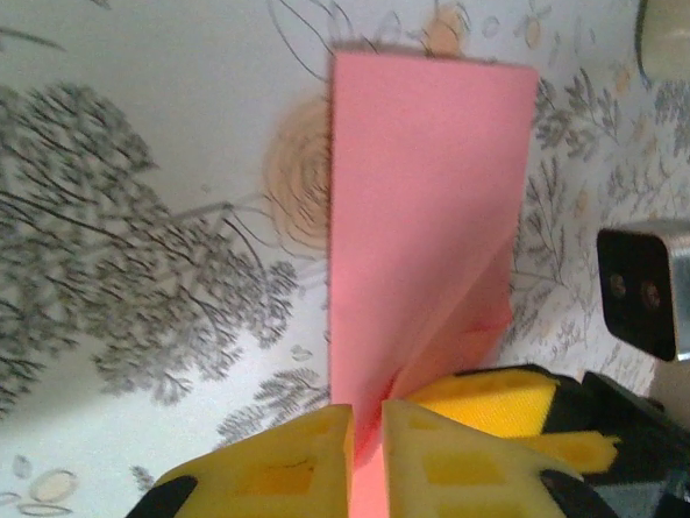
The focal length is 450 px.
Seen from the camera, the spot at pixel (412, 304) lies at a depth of 6.1 inches.
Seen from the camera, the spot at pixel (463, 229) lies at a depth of 6.4 inches.
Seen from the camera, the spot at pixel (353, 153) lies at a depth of 4.7 inches.
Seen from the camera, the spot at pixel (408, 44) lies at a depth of 4.8 inches.
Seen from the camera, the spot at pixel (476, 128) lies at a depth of 5.9 inches.
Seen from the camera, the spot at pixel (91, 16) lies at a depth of 3.0 inches.
